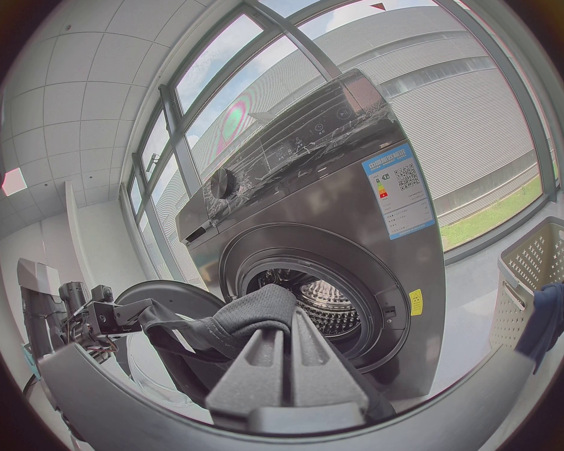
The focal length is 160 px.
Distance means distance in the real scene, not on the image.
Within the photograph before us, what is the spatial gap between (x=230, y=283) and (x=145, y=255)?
12.677 ft

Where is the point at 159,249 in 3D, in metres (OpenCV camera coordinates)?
(-2.039, 0.396, 2.163)

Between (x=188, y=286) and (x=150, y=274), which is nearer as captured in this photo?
(x=188, y=286)

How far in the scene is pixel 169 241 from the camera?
7.218 feet

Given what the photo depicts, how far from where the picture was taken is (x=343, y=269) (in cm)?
24.2

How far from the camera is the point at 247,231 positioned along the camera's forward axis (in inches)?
11.94

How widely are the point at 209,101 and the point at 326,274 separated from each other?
180.6cm

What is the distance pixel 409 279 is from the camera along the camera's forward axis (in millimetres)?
184

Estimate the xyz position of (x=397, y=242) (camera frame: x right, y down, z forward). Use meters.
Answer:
(0.159, 0.024, 0.183)

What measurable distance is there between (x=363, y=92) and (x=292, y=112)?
0.344 feet

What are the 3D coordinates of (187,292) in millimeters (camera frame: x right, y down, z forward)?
(-254, 181, 359)

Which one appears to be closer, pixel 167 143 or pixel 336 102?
pixel 336 102

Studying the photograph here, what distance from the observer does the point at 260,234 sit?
0.969 ft

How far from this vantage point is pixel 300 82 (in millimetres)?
823

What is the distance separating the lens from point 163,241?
221.0 centimetres

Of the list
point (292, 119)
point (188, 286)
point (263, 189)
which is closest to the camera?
point (292, 119)

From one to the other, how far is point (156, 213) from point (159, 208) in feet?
0.639

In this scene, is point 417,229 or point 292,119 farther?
point 292,119

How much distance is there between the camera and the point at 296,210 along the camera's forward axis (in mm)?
240

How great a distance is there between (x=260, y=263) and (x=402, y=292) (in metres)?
0.268

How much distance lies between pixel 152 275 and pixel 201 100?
3618mm

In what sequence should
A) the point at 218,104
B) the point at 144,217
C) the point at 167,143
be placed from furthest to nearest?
the point at 144,217, the point at 167,143, the point at 218,104

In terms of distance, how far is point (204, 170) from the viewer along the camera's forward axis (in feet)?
4.687
